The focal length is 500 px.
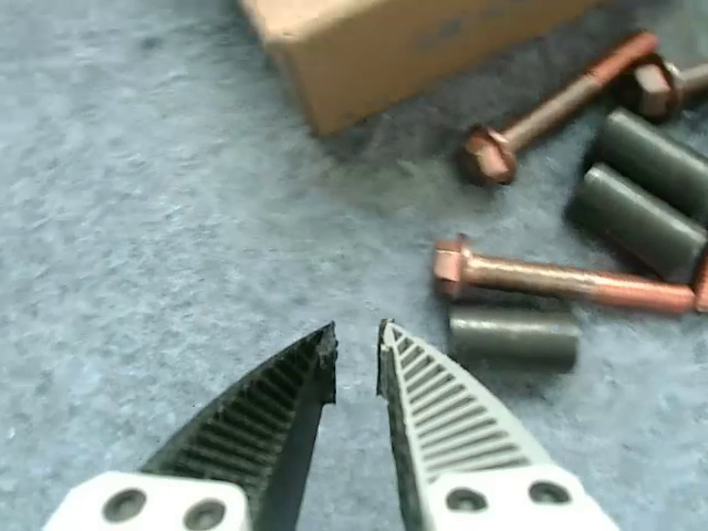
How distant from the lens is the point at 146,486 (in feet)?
0.247

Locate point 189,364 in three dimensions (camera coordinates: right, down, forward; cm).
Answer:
(-5.2, 3.1, 16.0)

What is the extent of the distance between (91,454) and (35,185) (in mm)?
94

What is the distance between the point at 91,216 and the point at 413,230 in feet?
0.361

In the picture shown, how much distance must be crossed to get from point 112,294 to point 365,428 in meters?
0.094

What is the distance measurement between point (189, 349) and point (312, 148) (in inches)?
3.05

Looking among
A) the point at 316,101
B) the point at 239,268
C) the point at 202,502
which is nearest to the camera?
the point at 202,502

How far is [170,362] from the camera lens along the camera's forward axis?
16.1cm

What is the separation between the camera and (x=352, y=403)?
154mm

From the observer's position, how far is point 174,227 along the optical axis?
16.9 cm

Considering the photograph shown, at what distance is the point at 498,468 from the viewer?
8.3cm

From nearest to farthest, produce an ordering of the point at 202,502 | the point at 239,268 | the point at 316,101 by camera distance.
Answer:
the point at 202,502
the point at 316,101
the point at 239,268

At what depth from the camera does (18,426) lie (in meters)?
0.161

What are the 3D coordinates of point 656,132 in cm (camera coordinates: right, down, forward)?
(9.0, -4.0, 14.9)

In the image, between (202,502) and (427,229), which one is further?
(427,229)

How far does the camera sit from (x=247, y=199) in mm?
168

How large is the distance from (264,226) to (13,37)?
12.6 centimetres

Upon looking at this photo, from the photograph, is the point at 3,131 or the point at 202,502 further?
the point at 3,131

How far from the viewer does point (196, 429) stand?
9.3 cm

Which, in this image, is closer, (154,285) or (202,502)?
(202,502)

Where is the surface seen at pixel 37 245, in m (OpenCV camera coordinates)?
(-0.109, -0.007, 0.172)

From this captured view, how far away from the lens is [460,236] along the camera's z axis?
0.160 m

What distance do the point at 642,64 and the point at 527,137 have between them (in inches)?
1.74
